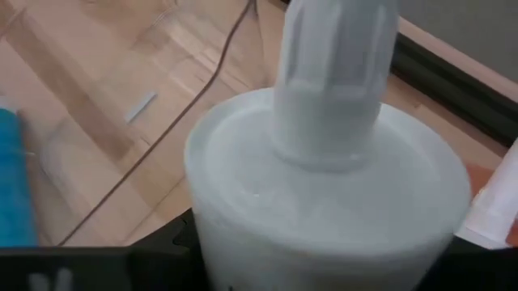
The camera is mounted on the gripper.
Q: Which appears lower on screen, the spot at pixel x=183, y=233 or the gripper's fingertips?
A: the spot at pixel x=183, y=233
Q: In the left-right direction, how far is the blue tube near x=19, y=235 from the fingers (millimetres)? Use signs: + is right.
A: -228
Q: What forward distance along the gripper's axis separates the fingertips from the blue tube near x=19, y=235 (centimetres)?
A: 9.4
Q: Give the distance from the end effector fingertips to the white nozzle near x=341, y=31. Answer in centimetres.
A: 7.3
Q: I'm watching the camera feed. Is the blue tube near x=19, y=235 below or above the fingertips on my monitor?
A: below
